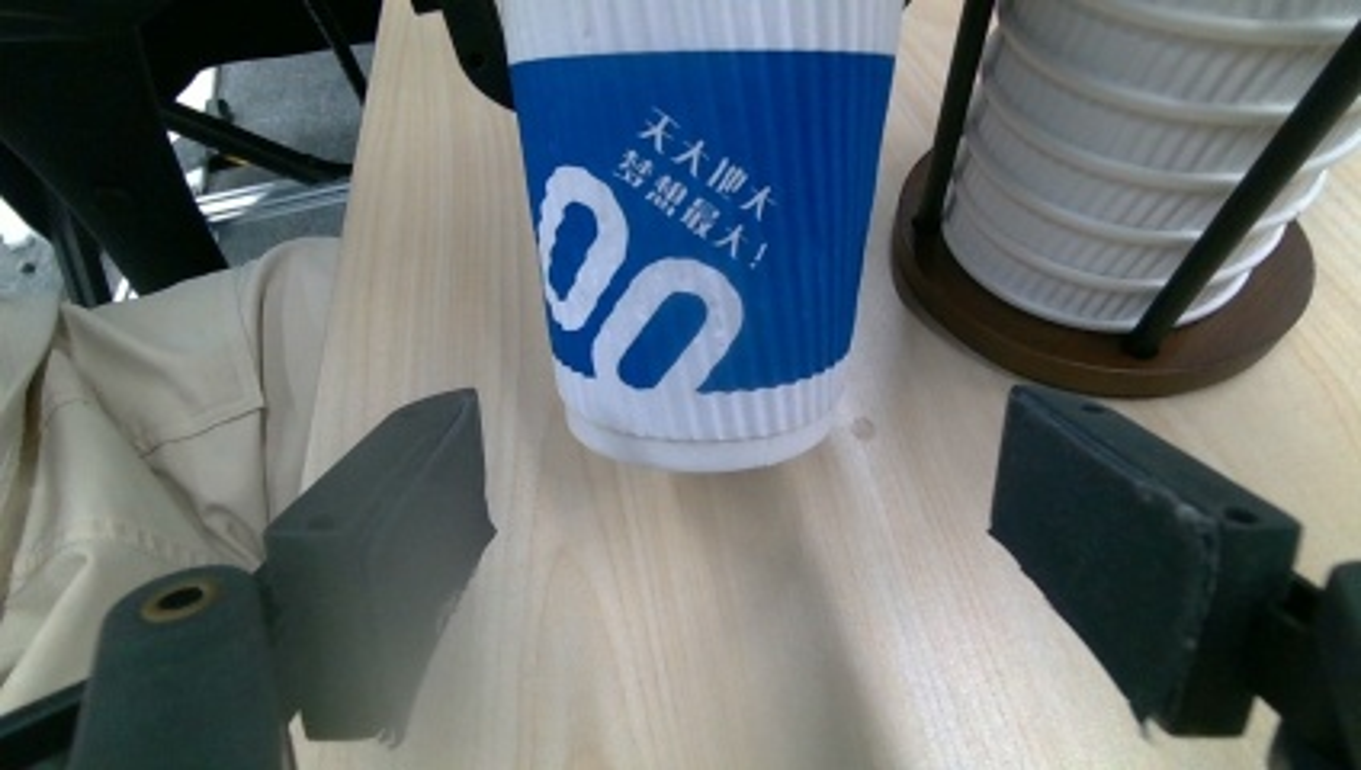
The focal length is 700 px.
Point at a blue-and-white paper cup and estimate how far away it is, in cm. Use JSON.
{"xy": [701, 104], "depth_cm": 9.8}
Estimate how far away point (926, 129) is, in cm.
24.6
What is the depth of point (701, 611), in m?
0.161
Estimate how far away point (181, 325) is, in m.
0.310
